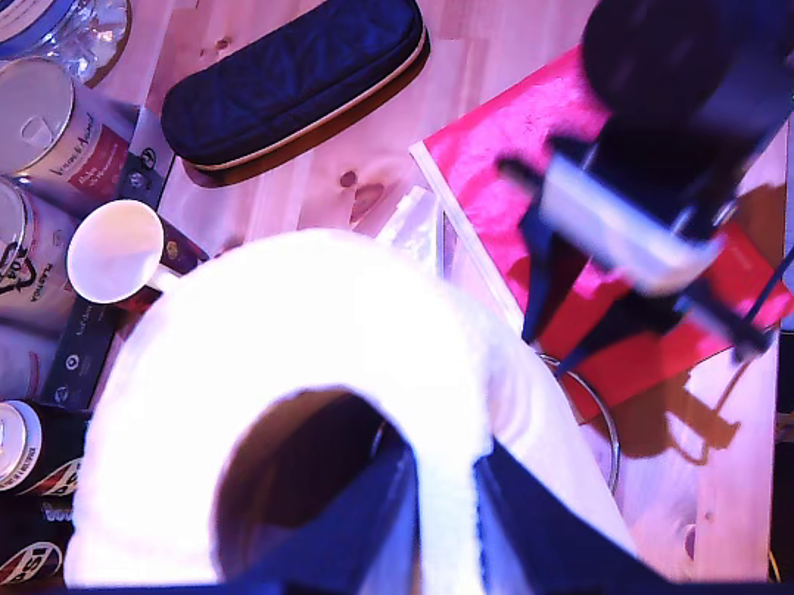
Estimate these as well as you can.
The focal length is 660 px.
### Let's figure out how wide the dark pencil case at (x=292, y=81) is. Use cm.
8.7

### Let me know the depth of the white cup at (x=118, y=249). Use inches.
20.0

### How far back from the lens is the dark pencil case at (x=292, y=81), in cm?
54.0

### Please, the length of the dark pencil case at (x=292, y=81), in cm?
23.0

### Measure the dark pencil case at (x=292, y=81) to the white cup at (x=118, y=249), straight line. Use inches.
7.5

